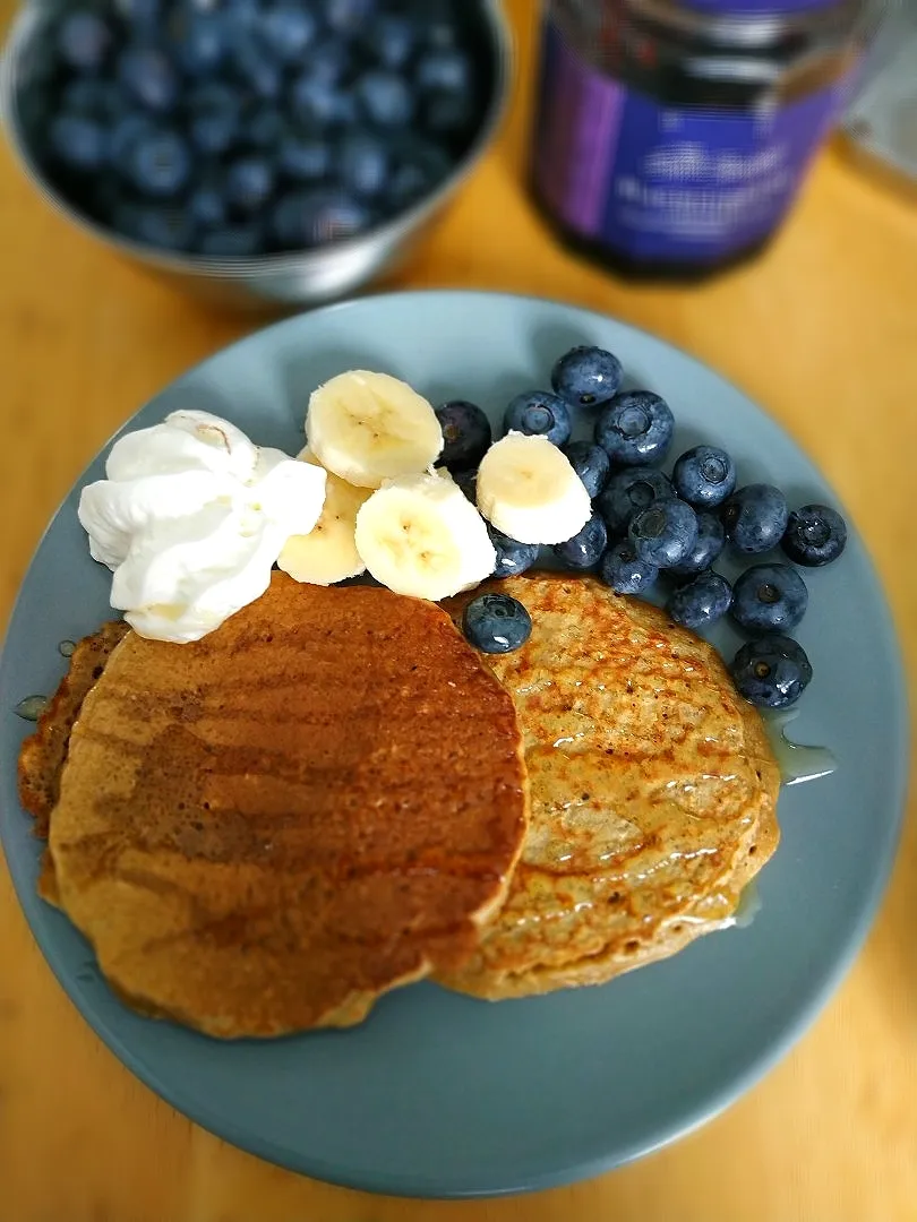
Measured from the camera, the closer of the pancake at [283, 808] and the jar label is the pancake.
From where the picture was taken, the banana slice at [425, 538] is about 31.3 centimetres away.
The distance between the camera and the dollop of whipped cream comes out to 31.0 centimetres.
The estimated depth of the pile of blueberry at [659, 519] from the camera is 32.2 centimetres.
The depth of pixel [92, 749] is 30.7 centimetres.
